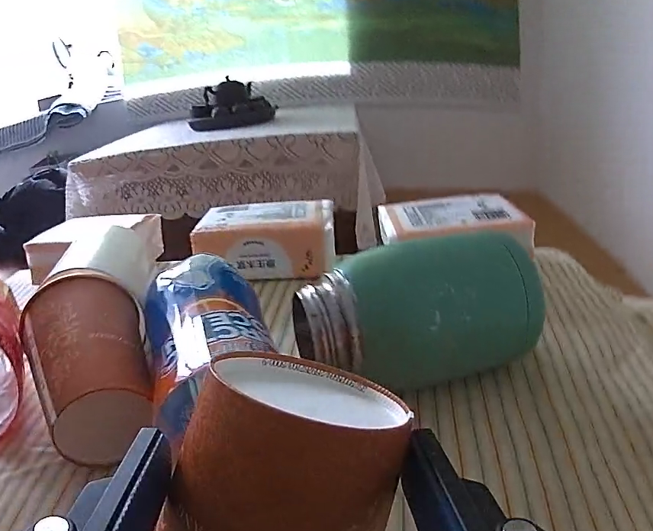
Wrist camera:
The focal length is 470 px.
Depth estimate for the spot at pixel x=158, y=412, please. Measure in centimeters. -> 16.2
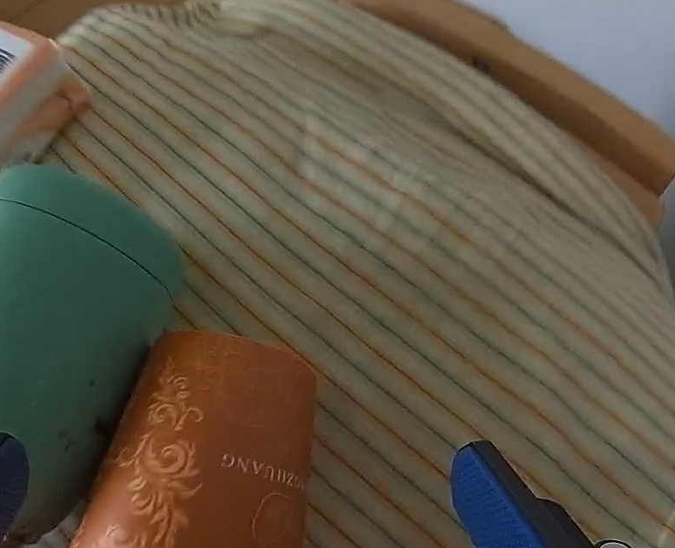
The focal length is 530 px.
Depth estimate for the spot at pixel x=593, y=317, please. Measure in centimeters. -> 18.7
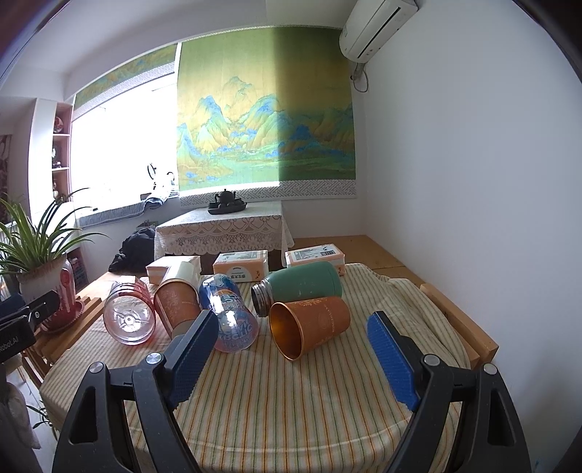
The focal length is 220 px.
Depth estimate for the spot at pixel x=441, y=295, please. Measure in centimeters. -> 38.8
